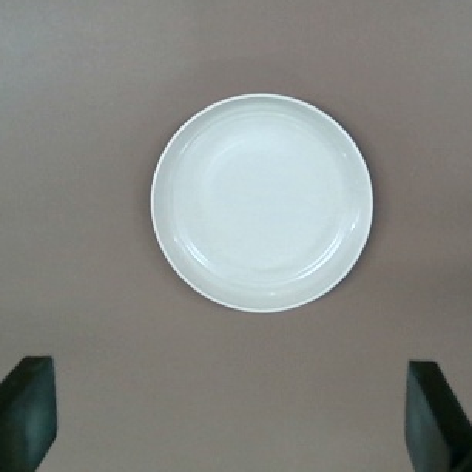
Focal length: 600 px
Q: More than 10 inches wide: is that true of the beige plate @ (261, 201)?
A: no
